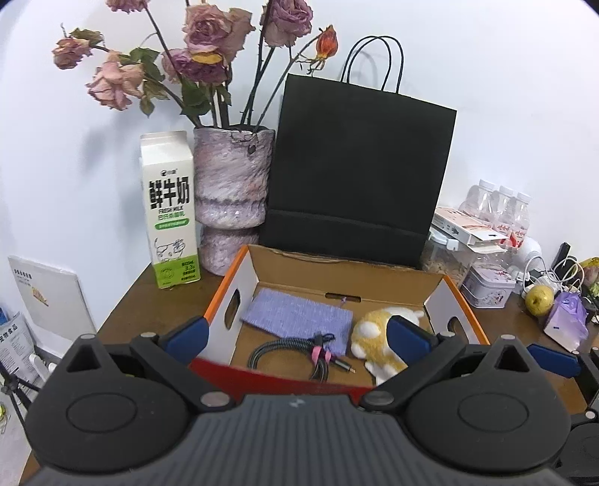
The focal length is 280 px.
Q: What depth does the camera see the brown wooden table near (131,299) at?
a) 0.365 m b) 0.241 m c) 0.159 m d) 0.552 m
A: a)
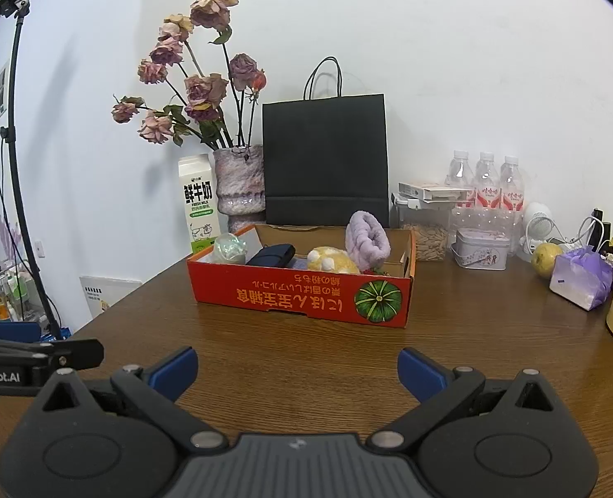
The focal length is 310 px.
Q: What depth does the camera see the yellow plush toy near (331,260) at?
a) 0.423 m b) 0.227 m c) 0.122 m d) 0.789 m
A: a)
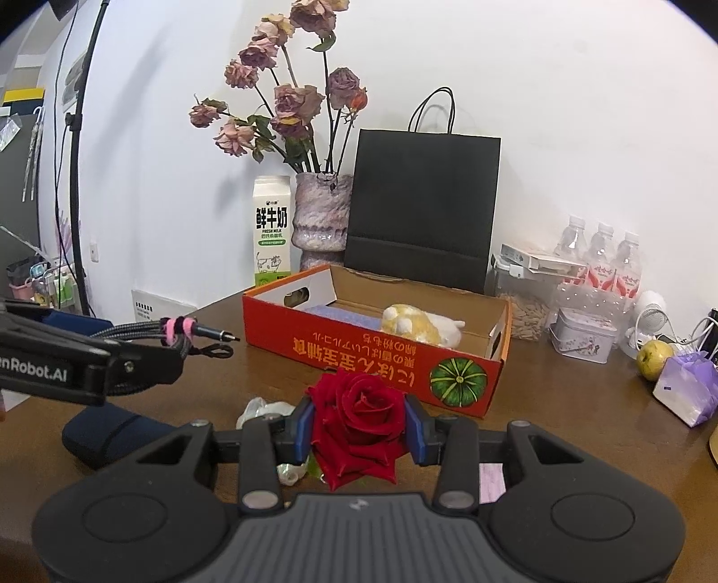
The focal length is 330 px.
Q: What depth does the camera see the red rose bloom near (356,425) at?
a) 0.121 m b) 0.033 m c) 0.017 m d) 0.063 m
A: a)
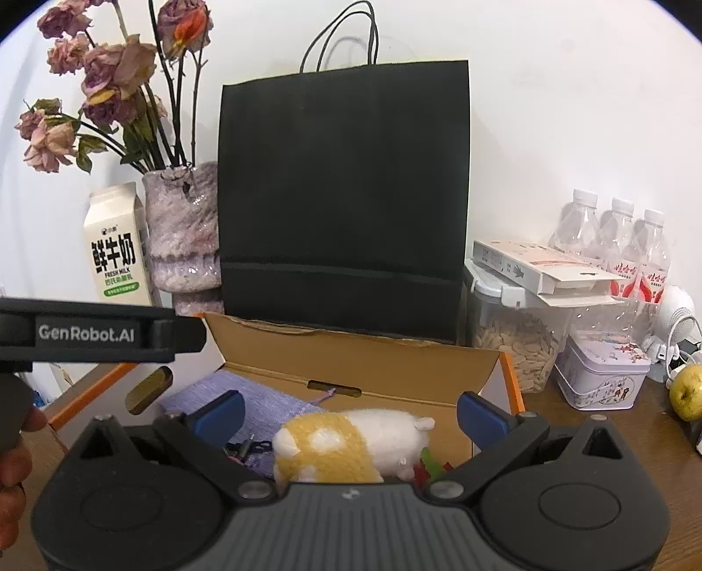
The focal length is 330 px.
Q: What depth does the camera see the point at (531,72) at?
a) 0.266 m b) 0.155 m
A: a)
